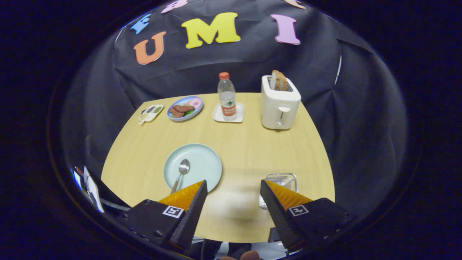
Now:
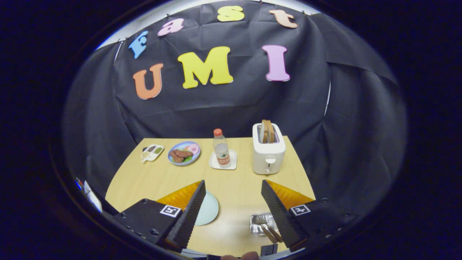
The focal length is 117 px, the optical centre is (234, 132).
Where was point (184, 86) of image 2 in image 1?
[188, 46]
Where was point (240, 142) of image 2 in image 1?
[247, 97]
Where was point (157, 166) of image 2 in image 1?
[155, 125]
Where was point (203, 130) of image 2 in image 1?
[206, 86]
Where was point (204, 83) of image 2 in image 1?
[209, 42]
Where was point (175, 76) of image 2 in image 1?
[178, 39]
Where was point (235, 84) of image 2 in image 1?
[242, 42]
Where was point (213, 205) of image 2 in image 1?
[215, 165]
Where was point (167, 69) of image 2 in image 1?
[170, 35]
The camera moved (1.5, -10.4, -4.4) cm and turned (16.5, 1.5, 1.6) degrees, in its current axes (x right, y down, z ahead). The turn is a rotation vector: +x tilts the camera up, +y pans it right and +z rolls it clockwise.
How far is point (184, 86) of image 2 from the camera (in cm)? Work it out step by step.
In image 1: (188, 46)
Lens distortion: too large to triangulate
Depth by eye ≈ 67.5 cm
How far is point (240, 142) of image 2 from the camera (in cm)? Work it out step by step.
In image 1: (247, 97)
Lens distortion: too large to triangulate
Depth by eye ≈ 72.0 cm
